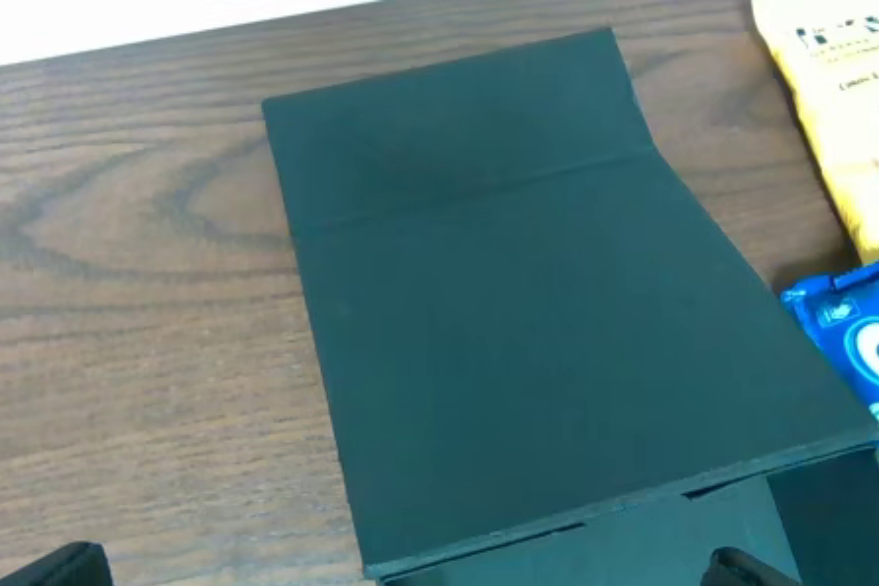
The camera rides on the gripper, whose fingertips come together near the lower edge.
Query: In this picture, the blue packet at pixel x=856, y=311 is left of the gripper or right?
(A) right
(B) left
Result: (A) right
Query: Compute the distance along the gripper's forward axis from the finger tips to the blue packet at pixel x=856, y=311.
(A) 461 millimetres
(B) 207 millimetres
(C) 309 millimetres
(D) 689 millimetres
Result: (B) 207 millimetres
